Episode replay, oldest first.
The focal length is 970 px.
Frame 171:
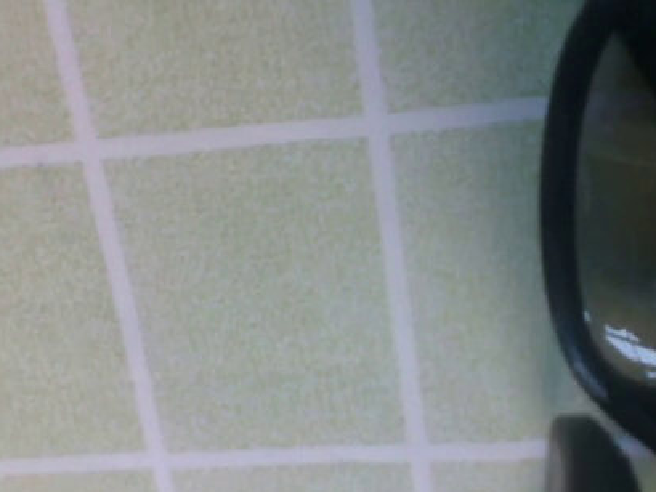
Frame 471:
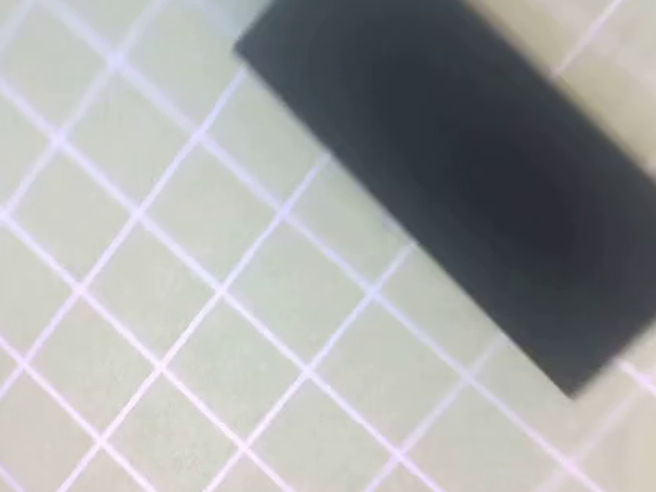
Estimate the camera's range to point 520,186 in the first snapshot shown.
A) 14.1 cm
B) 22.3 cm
A) 14.1 cm
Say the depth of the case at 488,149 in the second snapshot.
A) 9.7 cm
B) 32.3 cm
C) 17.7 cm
B) 32.3 cm
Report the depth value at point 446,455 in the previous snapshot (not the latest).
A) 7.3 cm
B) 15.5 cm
B) 15.5 cm
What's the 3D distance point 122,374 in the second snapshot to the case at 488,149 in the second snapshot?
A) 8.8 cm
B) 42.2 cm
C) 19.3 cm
C) 19.3 cm
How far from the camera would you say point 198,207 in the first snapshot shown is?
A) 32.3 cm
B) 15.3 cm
B) 15.3 cm
